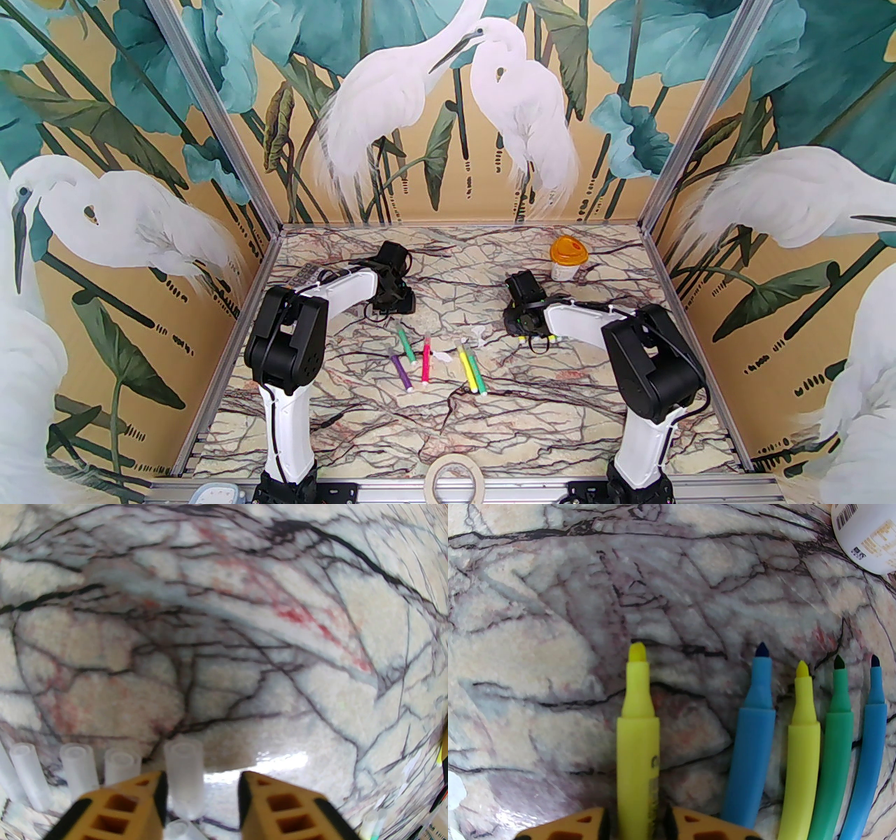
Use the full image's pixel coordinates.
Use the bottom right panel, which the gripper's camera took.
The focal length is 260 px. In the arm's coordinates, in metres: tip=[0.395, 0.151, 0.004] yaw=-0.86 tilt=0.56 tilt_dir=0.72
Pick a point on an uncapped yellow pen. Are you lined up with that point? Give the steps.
Uncapped yellow pen: at (637, 715)
Going straight down, the gripper lands at: (645, 798)
Gap right in the image ≈ -0.003 m
Gap up in the image ≈ 0.033 m
Image right, in the arm's axes = (cos(yaw), sin(yaw)) = (cos(-0.86), sin(-0.86)) = (0.652, -0.758)
Image up, in the arm's axes = (-sin(yaw), cos(yaw)) = (0.758, 0.652)
Move = gap right · image right + gap up · image up = -0.003 · (0.652, -0.758) + 0.033 · (0.758, 0.652) = (0.023, 0.024) m
Goal = tip + move = (0.395, 0.151) + (0.023, 0.024) = (0.418, 0.175) m
Length of the move = √(0.023² + 0.024²) = 0.033 m
Lined up (within 0.02 m)? 0.033 ≥ 0.02, so no
